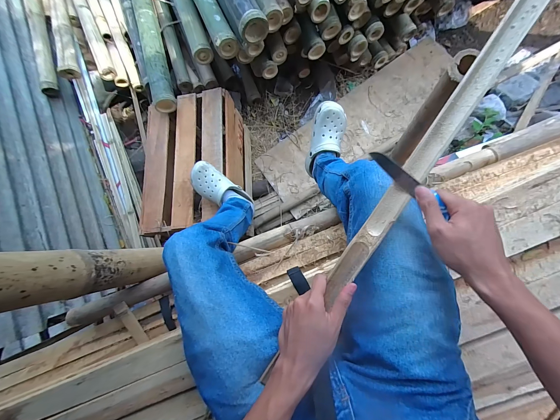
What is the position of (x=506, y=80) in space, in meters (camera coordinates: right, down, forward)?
(1.125, -0.645, 1.184)

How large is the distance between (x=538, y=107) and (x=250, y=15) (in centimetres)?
137.3

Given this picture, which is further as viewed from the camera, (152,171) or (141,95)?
(141,95)

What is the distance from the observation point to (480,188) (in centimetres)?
49.2

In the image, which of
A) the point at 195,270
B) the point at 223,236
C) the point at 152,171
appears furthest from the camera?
the point at 152,171

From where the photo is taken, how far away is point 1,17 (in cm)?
124.8

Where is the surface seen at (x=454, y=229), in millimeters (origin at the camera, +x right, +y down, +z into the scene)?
(197, 22, 268)

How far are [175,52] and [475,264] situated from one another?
135.3 centimetres

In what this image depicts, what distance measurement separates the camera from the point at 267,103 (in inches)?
53.63

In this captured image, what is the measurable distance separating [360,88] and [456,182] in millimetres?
996

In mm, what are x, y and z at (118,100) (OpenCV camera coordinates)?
(-946, -642, 1389)

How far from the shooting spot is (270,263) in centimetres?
53.7

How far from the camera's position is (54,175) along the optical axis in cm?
112.1

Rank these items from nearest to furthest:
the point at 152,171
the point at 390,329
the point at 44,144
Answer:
the point at 390,329 < the point at 152,171 < the point at 44,144

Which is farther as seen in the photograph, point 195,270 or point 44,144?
point 44,144

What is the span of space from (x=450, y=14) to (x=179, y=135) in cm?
153.2

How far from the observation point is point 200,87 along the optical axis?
1131mm

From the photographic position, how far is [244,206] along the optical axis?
75.1 cm

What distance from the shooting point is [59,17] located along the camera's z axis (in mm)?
1214

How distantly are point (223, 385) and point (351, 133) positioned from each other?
1.227 meters

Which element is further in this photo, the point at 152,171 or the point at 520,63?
the point at 520,63

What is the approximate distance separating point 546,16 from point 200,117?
1.823 meters

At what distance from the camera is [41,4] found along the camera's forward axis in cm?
137.0
